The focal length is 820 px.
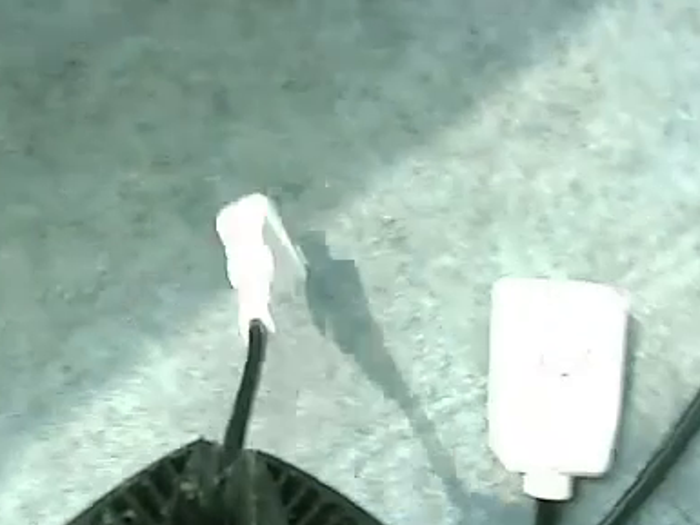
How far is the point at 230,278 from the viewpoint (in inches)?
9.14

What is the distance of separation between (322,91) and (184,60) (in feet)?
0.13

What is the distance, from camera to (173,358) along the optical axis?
230 millimetres

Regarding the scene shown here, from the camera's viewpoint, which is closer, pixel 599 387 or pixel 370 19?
pixel 599 387

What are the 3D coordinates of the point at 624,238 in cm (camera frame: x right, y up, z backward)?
(7.7, 0.6, -23.8)

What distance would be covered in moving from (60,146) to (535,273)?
140 millimetres

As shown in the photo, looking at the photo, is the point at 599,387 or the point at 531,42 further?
the point at 531,42

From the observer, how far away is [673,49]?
0.24m

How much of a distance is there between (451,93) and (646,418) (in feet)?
0.35

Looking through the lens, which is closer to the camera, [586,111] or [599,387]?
[599,387]

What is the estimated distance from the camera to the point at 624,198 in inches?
9.40

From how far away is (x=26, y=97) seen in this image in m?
0.23

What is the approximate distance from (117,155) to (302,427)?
0.310 feet

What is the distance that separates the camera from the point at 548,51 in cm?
24.1

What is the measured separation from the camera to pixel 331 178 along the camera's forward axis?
23.6 cm

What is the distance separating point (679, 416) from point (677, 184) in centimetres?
6.5

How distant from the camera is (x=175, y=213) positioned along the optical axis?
0.23 meters

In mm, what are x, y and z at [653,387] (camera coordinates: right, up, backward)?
(84, -35, -235)

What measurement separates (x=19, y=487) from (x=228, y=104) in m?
0.12

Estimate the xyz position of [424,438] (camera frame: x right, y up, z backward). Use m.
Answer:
(0.021, -0.050, -0.232)

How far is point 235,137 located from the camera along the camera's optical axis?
0.772ft
